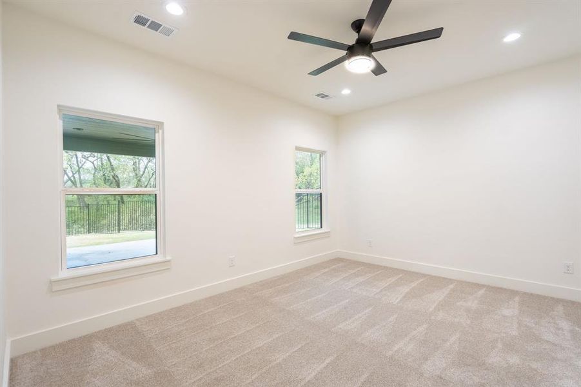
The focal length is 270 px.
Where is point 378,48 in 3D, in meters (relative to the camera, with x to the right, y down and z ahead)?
(0.76, -1.25, 2.33)

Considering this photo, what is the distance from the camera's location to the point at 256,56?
2969 millimetres

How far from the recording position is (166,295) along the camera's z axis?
2953mm

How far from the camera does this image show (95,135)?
2.66 meters

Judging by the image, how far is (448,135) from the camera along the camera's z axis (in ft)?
13.0

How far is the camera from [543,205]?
3242 millimetres

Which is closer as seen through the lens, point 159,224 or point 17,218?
point 17,218

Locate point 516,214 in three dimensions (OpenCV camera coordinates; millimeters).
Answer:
(2855, 265, 3420)

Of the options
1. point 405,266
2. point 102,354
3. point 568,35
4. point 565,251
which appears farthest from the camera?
point 405,266

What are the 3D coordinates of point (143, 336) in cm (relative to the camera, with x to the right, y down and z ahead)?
(-131, 127, 240)

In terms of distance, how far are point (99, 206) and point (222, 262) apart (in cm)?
149

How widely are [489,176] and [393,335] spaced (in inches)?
102

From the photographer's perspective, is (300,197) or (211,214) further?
(300,197)

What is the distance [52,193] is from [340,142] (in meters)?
4.36

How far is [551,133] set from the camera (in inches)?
126

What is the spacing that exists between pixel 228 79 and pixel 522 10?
3025 mm

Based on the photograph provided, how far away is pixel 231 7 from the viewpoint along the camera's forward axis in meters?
2.22

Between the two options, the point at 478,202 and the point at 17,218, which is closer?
the point at 17,218

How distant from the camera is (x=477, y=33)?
2559 mm

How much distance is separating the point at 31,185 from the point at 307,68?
293cm

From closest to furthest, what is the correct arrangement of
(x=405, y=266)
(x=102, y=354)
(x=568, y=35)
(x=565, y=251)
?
(x=102, y=354), (x=568, y=35), (x=565, y=251), (x=405, y=266)

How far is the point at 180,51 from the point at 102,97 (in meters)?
0.91

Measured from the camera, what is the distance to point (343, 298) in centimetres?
325
